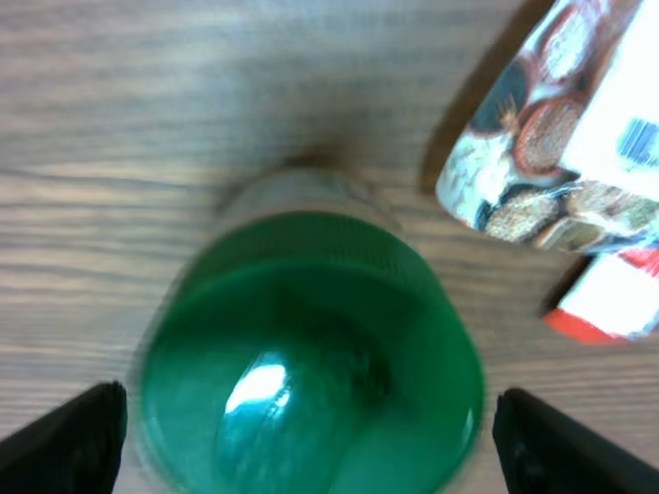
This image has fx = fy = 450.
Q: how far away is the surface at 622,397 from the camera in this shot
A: Somewhere near 19.0 cm.
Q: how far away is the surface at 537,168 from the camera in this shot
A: Somewhere near 12.2 cm.
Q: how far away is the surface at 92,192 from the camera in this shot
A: Somewhere near 14.9 cm.
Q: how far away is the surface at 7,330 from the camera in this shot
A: Somewhere near 16.5 cm.
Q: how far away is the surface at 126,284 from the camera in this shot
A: Somewhere near 16.1 cm.
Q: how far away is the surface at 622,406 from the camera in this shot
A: Somewhere near 19.1 cm.
